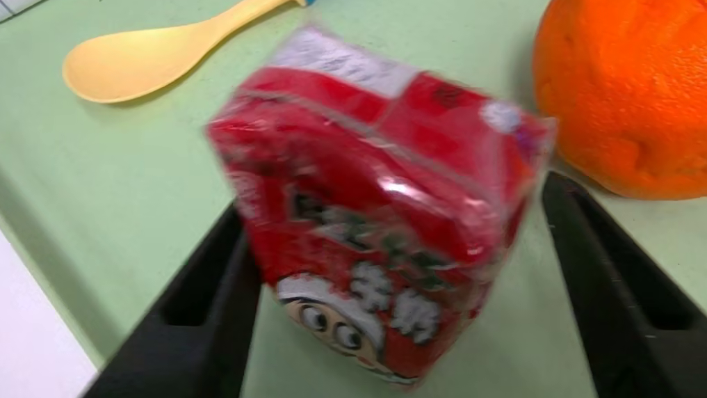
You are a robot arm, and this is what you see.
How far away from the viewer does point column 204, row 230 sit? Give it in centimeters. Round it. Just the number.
16

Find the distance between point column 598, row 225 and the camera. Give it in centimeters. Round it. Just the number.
10

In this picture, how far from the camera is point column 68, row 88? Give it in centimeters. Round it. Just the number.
20

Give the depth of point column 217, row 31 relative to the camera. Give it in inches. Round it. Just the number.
8

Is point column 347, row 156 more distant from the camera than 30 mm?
Yep.

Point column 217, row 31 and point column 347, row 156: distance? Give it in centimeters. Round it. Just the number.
16

